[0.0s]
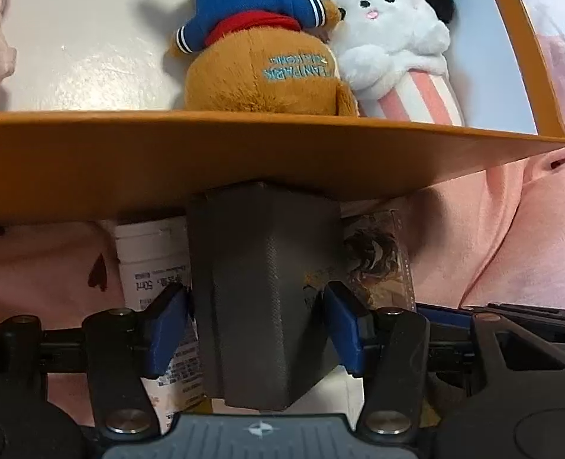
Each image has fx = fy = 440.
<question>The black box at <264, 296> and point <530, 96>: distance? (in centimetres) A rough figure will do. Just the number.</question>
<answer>16</answer>
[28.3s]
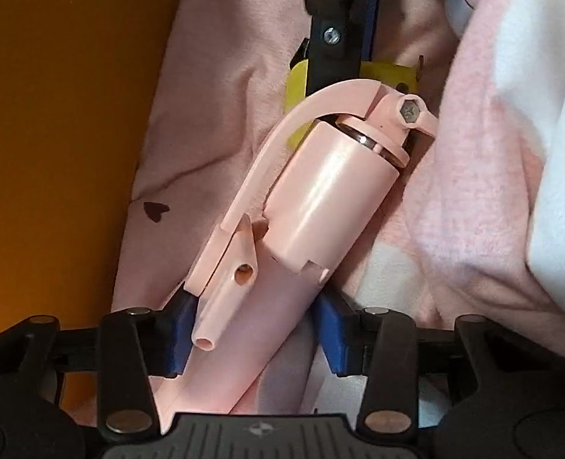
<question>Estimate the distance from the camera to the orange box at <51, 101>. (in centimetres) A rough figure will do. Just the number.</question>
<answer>14</answer>
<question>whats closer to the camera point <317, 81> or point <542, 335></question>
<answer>point <542, 335></answer>
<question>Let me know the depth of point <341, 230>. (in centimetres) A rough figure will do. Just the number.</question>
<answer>13</answer>
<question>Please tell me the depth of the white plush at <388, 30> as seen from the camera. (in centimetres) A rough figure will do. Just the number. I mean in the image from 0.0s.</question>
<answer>19</answer>
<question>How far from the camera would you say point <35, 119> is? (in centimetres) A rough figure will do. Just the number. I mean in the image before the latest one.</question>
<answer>6</answer>
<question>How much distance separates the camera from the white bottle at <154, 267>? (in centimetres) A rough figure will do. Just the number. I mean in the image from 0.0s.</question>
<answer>17</answer>
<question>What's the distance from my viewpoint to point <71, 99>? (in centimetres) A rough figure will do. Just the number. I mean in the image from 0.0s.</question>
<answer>18</answer>
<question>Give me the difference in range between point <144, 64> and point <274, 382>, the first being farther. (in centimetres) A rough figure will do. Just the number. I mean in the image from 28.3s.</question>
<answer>4</answer>
